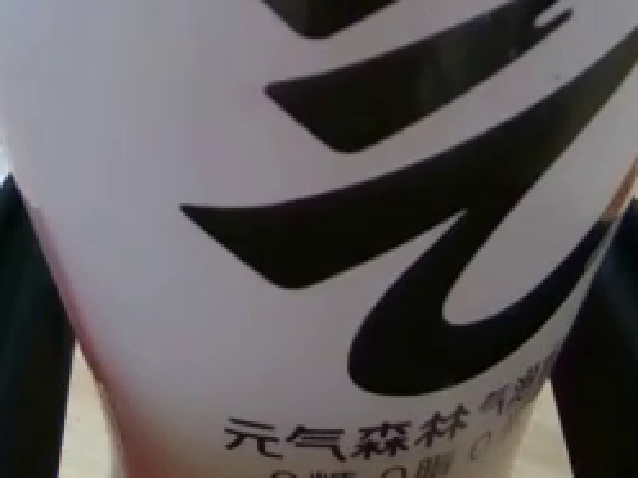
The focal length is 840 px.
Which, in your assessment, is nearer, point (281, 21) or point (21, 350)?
point (281, 21)

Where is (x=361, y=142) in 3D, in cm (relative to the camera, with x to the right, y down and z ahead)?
(0.3, -0.7, 6.4)

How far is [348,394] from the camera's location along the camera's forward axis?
0.08 meters

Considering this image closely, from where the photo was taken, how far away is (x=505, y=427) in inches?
3.76

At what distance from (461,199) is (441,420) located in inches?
1.07

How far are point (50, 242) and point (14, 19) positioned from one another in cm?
2.5

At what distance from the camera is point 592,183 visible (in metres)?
0.07

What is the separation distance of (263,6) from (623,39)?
0.095 ft

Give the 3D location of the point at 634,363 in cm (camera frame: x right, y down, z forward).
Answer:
(3.1, 1.2, 8.9)

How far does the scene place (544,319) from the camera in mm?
85

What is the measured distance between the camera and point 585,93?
6.8cm

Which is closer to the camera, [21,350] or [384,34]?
[384,34]

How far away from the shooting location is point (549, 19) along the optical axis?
0.203 feet

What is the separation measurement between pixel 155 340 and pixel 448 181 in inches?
1.24

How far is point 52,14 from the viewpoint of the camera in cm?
6.0

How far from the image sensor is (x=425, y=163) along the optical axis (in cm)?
6.6

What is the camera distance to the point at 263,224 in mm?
68

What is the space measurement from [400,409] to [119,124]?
3.9 cm

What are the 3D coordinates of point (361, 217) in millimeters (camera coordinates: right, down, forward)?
(3, -2, 68)
